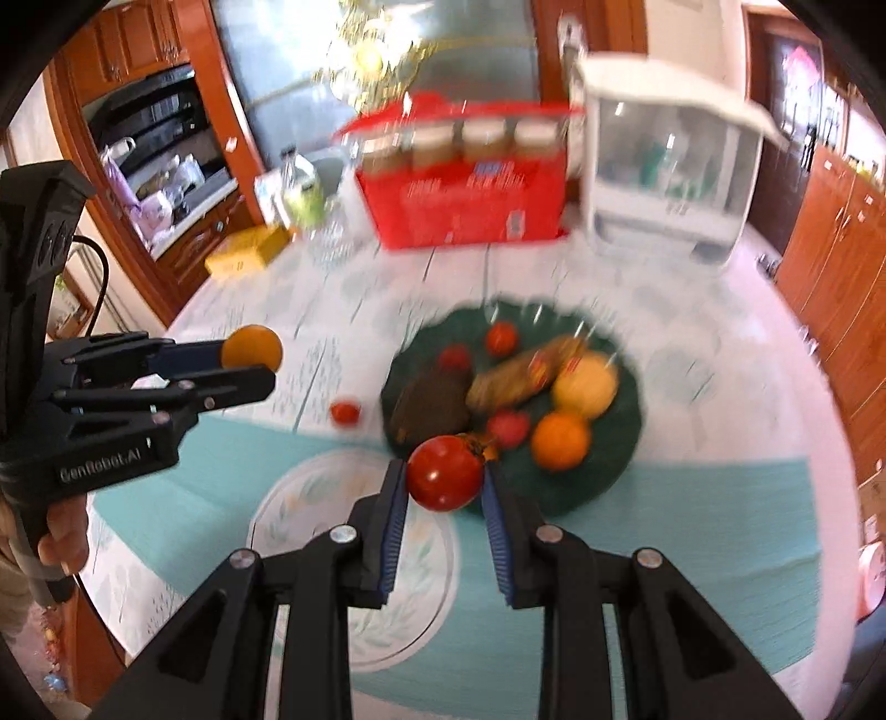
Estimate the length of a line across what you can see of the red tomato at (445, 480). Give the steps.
Real span ≈ 2.7 cm
Edges: (445, 435), (445, 512)
Span in pixels = 512 - 435 = 77 px
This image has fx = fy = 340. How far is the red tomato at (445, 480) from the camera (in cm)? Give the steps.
Depth = focal length · real span / span in pixels = 340 · 2.7 / 77 = 11.9 cm
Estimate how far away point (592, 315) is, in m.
0.366
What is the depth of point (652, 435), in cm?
26.9
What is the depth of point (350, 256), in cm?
52.6
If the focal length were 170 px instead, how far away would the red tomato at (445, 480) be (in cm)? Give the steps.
Depth = focal length · real span / span in pixels = 170 · 2.7 / 77 = 6.0 cm
